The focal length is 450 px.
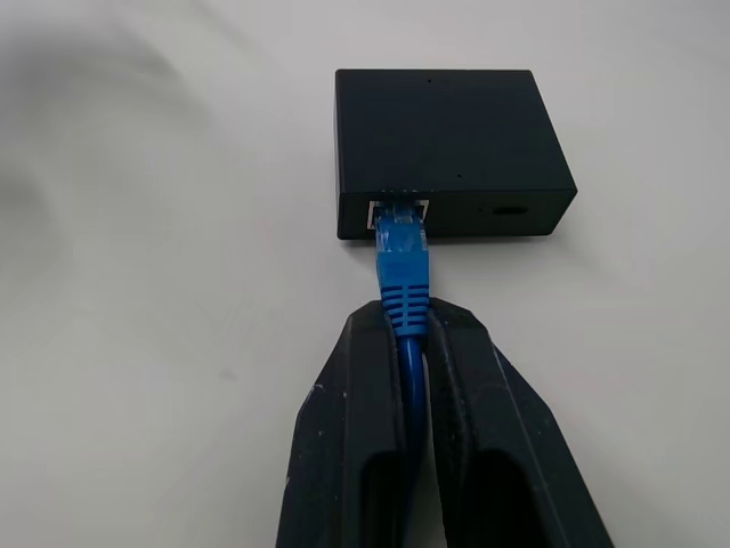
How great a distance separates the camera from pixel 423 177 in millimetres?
106

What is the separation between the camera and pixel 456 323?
0.257 ft

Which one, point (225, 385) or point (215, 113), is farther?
point (215, 113)

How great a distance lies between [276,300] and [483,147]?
6.4 centimetres

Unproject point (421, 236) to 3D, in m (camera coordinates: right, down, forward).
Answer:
(0.014, -0.008, 0.100)

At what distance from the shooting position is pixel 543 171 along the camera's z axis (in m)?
0.110

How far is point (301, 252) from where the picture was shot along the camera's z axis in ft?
0.401

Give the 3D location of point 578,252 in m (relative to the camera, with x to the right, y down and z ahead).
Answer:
(0.061, -0.006, 0.124)

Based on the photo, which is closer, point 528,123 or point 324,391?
point 324,391

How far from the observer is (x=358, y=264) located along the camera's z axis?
120mm

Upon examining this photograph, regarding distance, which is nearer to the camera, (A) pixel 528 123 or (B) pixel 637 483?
(B) pixel 637 483

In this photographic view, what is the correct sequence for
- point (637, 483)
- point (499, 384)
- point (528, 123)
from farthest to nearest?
point (528, 123), point (637, 483), point (499, 384)

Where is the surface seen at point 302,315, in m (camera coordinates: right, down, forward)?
(-0.014, 0.010, 0.111)

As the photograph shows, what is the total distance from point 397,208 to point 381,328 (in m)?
0.037

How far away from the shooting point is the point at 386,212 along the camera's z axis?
0.346 ft

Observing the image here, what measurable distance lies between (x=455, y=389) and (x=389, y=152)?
64 millimetres

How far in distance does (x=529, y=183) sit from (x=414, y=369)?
0.177 ft

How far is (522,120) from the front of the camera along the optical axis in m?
0.119

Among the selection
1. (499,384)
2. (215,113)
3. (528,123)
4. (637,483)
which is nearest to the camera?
(499,384)

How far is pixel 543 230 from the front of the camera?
11.9 centimetres

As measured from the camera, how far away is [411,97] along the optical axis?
0.392ft

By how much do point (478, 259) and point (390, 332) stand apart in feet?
0.174
